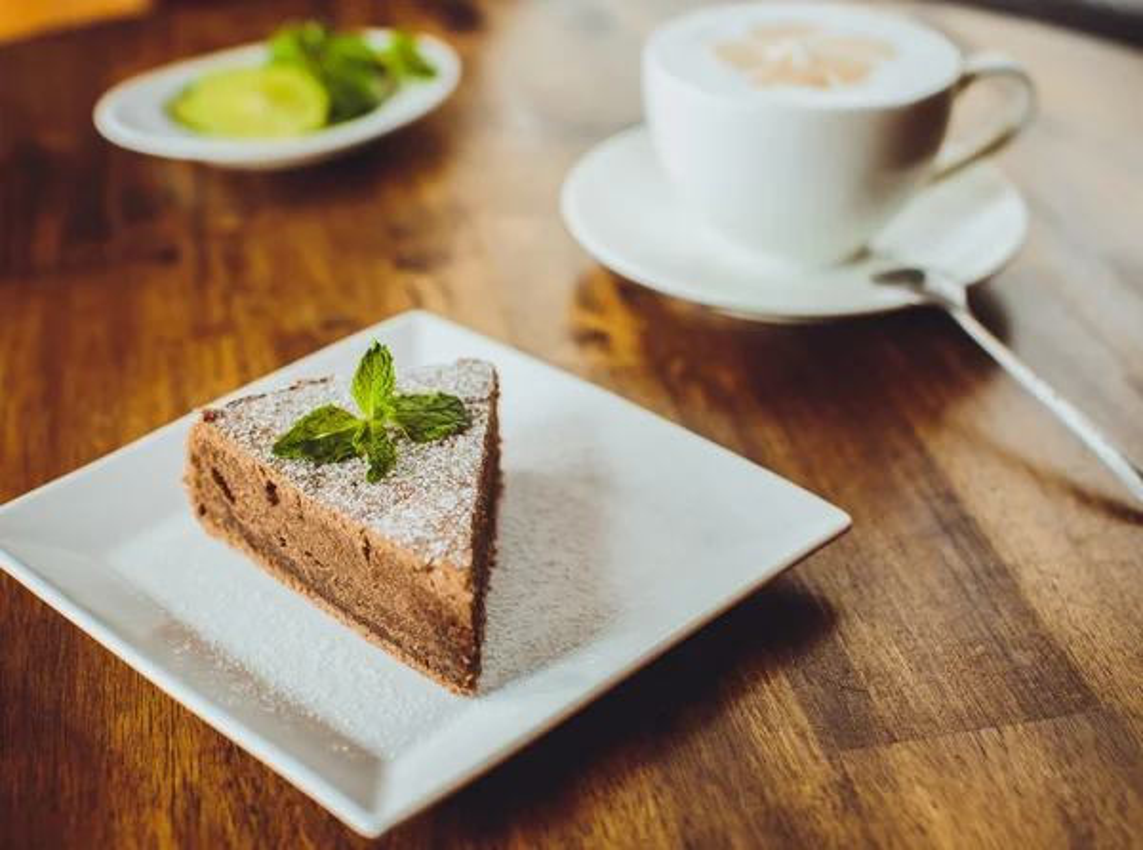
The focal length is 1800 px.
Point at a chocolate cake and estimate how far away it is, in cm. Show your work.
Pixel: (366, 525)
Edges: (199, 422), (484, 586)
Apparent size = √((484 - 199)² + (586 - 422)²) = 329 px
True size ≈ 8.2 cm
Distance from the camera = focal length × true size / apparent size = 1800 × 8.2 / 329 = 44.9 cm
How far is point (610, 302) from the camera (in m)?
0.58
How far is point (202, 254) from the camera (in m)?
0.60
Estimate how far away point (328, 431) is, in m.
0.46
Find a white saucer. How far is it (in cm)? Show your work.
Pixel: (757, 283)
Edges: (570, 229), (1016, 252)
Apparent size = √((1016 - 570)² + (252 - 229)²) = 447 px
True size ≈ 14.4 cm
Distance from the camera = focal length × true size / apparent size = 1800 × 14.4 / 447 = 58.0 cm
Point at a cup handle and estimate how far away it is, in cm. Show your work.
Pixel: (1010, 121)
Edges: (934, 182), (1014, 60)
Apparent size = √((1014 - 934)² + (182 - 60)²) = 146 px
True size ≈ 4.7 cm
Distance from the camera = focal length × true size / apparent size = 1800 × 4.7 / 146 = 57.9 cm
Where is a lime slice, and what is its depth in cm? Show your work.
Pixel: (254, 103)
Edges: (172, 107), (328, 100)
Apparent size = √((328 - 172)² + (107 - 100)²) = 156 px
True size ≈ 5.6 cm
Distance from the camera = focal length × true size / apparent size = 1800 × 5.6 / 156 = 64.6 cm
